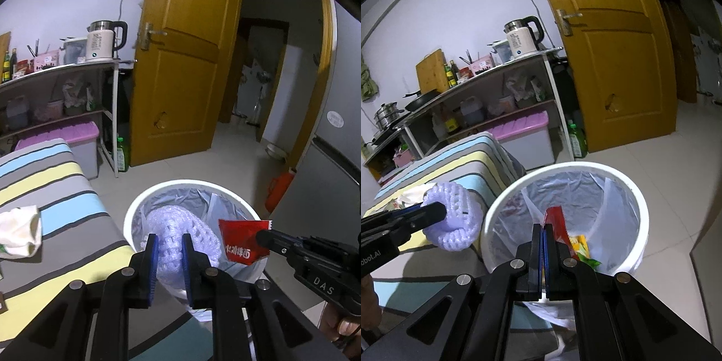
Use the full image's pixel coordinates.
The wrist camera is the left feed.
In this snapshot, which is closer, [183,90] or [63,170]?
[63,170]

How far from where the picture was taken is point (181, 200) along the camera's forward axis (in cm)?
36.8

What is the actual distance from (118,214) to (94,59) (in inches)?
31.70

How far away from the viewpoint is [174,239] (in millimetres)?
105

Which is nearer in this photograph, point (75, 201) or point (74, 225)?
point (74, 225)

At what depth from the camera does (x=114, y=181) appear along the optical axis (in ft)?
3.424

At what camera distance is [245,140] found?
7.244 ft

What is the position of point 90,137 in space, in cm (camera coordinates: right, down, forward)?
(-48.8, -24.3, 82.0)

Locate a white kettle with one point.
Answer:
[100,44]

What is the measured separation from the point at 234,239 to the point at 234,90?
9.579 feet

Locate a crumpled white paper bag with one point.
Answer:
(13, 233)

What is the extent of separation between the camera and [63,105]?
0.836m

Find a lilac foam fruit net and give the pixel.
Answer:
[171,237]

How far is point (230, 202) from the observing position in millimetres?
342

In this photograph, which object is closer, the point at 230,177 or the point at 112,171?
the point at 112,171

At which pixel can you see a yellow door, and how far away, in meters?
(186, 83), 1.058 meters

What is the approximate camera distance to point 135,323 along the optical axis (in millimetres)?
103

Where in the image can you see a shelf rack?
[34,92]

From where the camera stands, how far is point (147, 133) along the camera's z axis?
1.109 meters

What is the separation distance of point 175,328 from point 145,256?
0.091 m

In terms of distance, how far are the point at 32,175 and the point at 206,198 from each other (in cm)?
35.5

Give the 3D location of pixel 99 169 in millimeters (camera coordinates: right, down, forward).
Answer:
(-569, -87, 1112)
